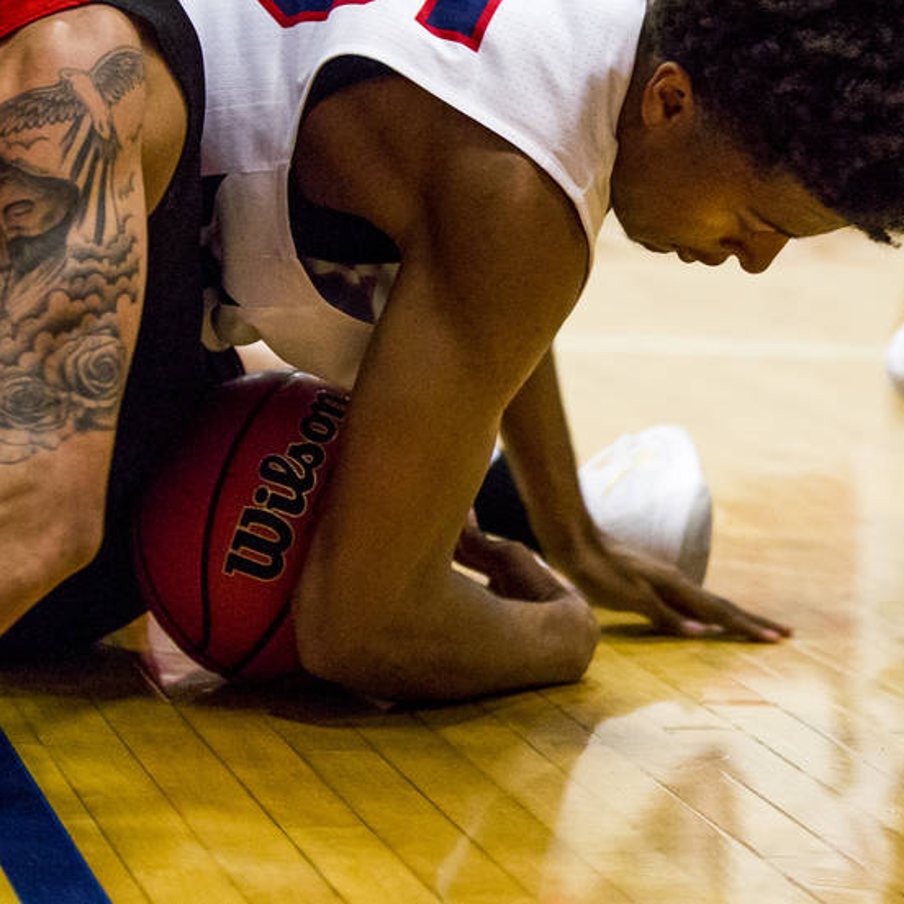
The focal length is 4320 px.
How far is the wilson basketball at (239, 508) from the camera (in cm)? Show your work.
Opposite edges: (283, 371), (229, 681)
Physical span ≈ 22.7 cm
Span in the image = √((283 − 229)² + (681 − 371)²) = 315 px
Distance = focal length × physical span ÷ span in the image = 4320 × 22.7 ÷ 315 = 311.3 cm
